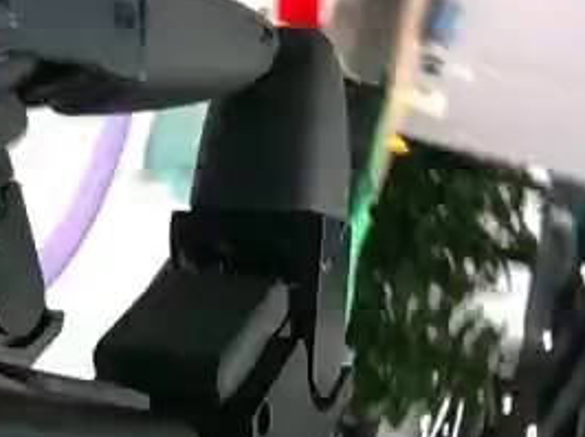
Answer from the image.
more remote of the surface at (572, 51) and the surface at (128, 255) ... surface at (572, 51)
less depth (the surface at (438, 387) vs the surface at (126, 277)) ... surface at (126, 277)
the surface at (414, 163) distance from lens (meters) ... 4.1
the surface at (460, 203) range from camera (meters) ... 4.1
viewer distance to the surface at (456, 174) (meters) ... 4.1
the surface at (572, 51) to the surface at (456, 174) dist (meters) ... 1.7
